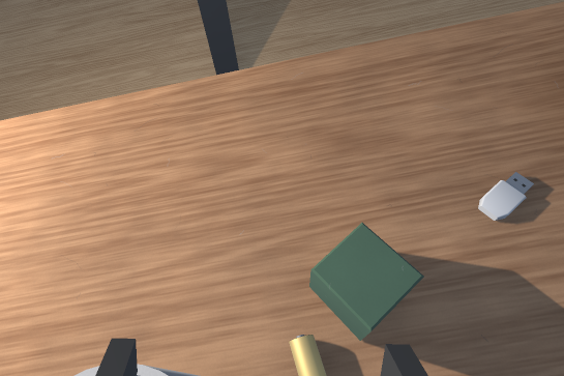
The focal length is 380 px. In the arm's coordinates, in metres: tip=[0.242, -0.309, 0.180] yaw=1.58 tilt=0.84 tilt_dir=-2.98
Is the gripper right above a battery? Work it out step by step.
Battery: at (312, 373)
Spot straight below the gripper: (278, 374)
Gap right in the picture ~ 0.019 m
Gap up in the picture ~ 0.000 m
Picture right, in the arm's axes = (cos(yaw), sin(yaw)) = (cos(1.58), sin(1.58)) = (-0.009, 1.000)
Picture up, in the arm's axes = (-sin(yaw), cos(yaw)) = (-1.000, -0.009)
Move = gap right * picture right + gap up * picture up = 0.019 * (-0.009, 1.000) + 0.000 * (-1.000, -0.009) = (0.000, 0.019) m
Goal = tip + move = (0.242, -0.309) + (0.000, 0.019) = (0.242, -0.290) m
Distance to move = sqrt(0.000**2 + 0.019**2) = 0.019 m
Lined up (within 0.02 m)? 0.019 < 0.02, so yes
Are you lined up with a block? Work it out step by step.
Block: at (362, 280)
Spot straight below the gripper: (278, 374)
Gap right in the picture ~ 0.047 m
Gap up in the picture ~ 0.041 m
Picture right, in the arm's axes = (cos(yaw), sin(yaw)) = (cos(1.58), sin(1.58)) = (-0.009, 1.000)
Picture up, in the arm's axes = (-sin(yaw), cos(yaw)) = (-1.000, -0.009)
Move = gap right * picture right + gap up * picture up = 0.047 * (-0.009, 1.000) + 0.041 * (-1.000, -0.009) = (-0.041, 0.047) m
Goal = tip + move = (0.242, -0.309) + (-0.041, 0.047) = (0.201, -0.262) m
Distance to move = sqrt((-0.041)**2 + 0.047**2) = 0.062 m
Lined up (within 0.02 m)? 0.062 >= 0.02, so no
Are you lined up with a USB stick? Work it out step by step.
USB stick: at (504, 197)
Spot straight below the gripper: (278, 374)
Gap right in the picture ~ 0.146 m
Gap up in the picture ~ 0.097 m
Picture right, in the arm's axes = (cos(yaw), sin(yaw)) = (cos(1.58), sin(1.58)) = (-0.009, 1.000)
Picture up, in the arm's axes = (-sin(yaw), cos(yaw)) = (-1.000, -0.009)
Move = gap right * picture right + gap up * picture up = 0.146 * (-0.009, 1.000) + 0.097 * (-1.000, -0.009) = (-0.098, 0.145) m
Goal = tip + move = (0.242, -0.309) + (-0.098, 0.145) = (0.144, -0.164) m
Distance to move = sqrt((-0.098)**2 + 0.145**2) = 0.175 m
Lined up (within 0.02 m)? 0.175 >= 0.02, so no
